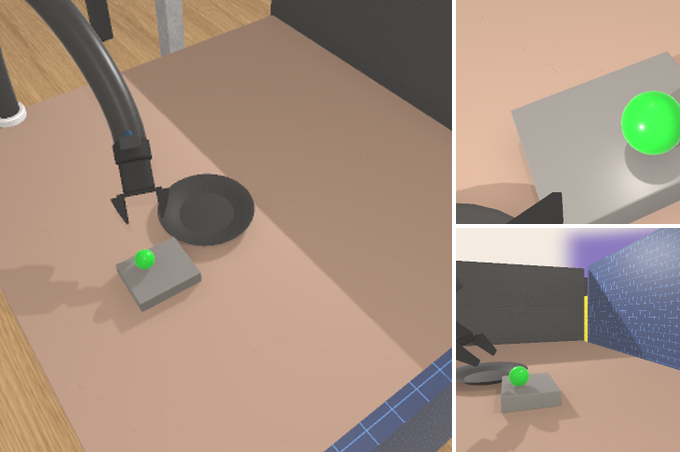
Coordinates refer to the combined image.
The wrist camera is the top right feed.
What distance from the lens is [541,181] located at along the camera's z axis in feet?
0.729

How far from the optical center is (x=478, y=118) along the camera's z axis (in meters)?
0.312

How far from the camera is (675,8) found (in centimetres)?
35.3

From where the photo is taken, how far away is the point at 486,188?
0.866 feet

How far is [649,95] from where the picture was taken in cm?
19.7

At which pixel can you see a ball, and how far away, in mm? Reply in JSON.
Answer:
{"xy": [653, 122], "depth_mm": 188}

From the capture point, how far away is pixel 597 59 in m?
0.328

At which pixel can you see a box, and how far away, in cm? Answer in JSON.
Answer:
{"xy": [603, 163], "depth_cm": 22.0}

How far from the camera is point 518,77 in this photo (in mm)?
334
